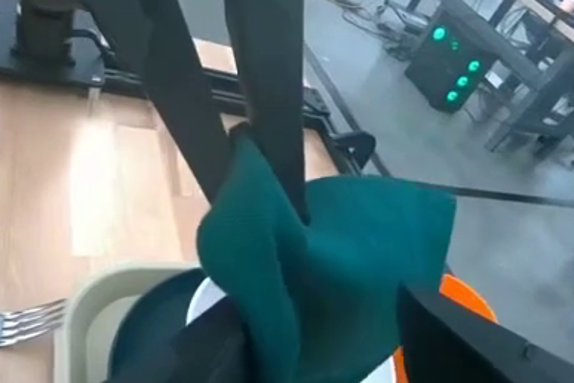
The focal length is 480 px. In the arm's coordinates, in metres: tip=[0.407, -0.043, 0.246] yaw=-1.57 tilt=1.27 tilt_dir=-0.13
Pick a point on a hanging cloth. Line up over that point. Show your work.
Hanging cloth: pixel (328, 262)
Going straight down, the gripper lands at: (329, 309)
Error right in the picture ≈ -0.006 m
Error up in the picture ≈ 0.001 m
Picture right, in the arm's axes = (cos(yaw), sin(yaw)) = (cos(-1.57), sin(-1.57)) = (0.001, -1.000)
Picture up, in the arm's axes = (-sin(yaw), cos(yaw)) = (1.000, 0.001)
Move = error right × picture right + error up × picture up = -0.006 × (0.001, -1.000) + 0.001 × (1.000, 0.001) = (0.001, 0.006) m
New position = tip + move = (0.407, -0.043) + (0.001, 0.006) = (0.408, -0.037) m
Length of the move = √(0.001² + 0.006²) = 0.006 m
Lined up already (within 0.02 m)? 0.006 < 0.02, so yes
